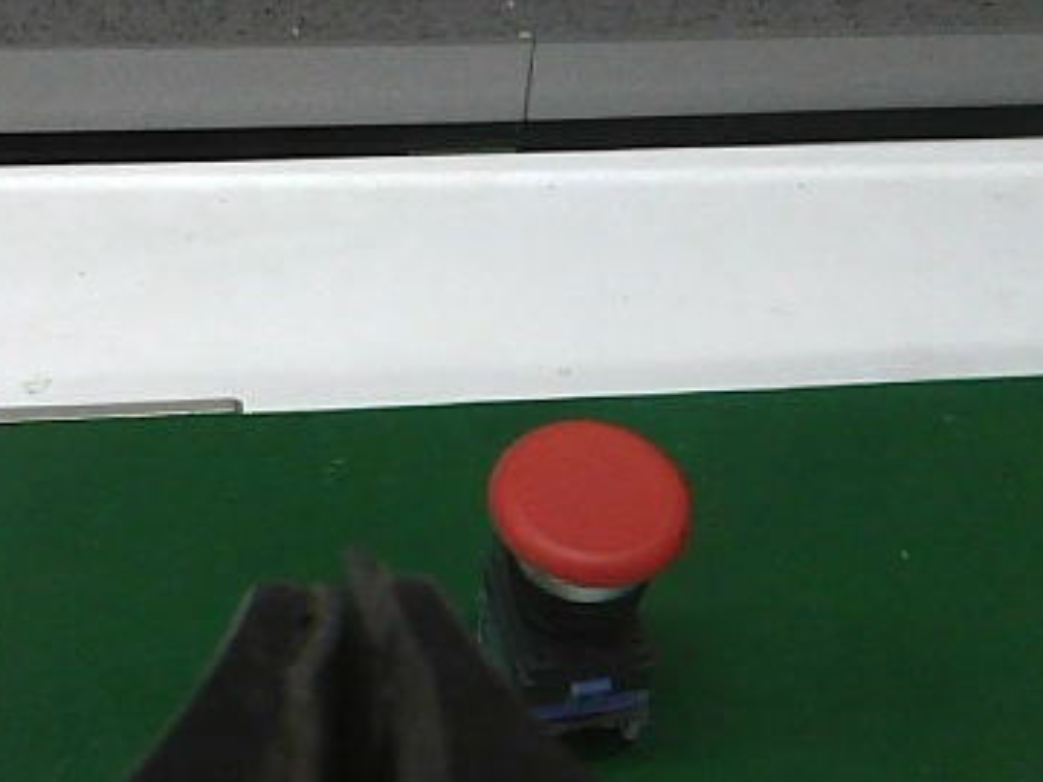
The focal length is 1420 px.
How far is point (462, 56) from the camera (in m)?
0.534
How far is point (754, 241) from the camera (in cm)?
52.4
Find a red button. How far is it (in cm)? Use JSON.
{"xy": [592, 505], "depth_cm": 27.5}
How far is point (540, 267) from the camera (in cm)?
51.8
